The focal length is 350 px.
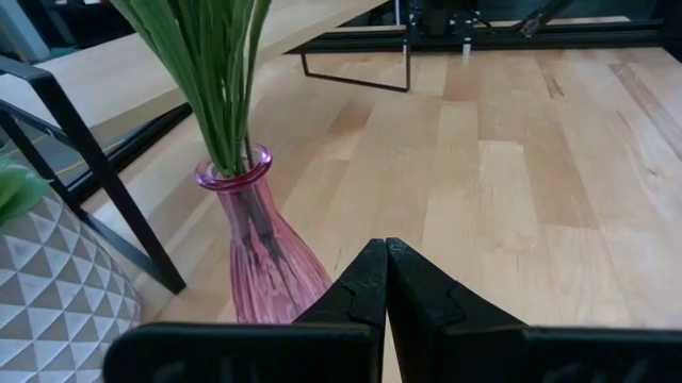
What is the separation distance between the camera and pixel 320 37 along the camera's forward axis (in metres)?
0.725

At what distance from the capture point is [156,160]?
45.5 centimetres

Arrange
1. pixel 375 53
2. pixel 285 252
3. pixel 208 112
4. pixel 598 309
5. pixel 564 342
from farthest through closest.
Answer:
pixel 375 53, pixel 598 309, pixel 285 252, pixel 208 112, pixel 564 342

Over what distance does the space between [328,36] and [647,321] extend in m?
0.690

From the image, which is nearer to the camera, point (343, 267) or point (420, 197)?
point (343, 267)

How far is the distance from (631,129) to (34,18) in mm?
5187

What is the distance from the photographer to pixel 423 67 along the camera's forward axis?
0.595m

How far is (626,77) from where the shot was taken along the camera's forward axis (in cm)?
49.0

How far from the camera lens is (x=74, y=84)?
0.260m

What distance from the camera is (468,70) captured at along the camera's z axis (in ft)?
1.859

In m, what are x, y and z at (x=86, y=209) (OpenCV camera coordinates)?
(-0.295, 0.016, 0.392)

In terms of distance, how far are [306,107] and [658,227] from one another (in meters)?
0.430

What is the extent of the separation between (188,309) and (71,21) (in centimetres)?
470.4

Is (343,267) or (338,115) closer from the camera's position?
(343,267)

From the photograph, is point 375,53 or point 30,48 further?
point 30,48

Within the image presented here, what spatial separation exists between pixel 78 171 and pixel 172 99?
27.8cm

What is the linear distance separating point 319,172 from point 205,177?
0.804ft

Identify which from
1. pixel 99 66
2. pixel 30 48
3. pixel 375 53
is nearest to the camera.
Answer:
pixel 99 66

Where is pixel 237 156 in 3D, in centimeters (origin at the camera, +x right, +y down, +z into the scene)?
(-4.5, -1.6, 14.5)

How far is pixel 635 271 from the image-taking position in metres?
0.255

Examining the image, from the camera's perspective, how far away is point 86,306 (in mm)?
206

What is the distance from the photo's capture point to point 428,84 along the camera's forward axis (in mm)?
540

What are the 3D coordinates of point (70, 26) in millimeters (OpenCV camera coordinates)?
(-2902, -1798, 3624)
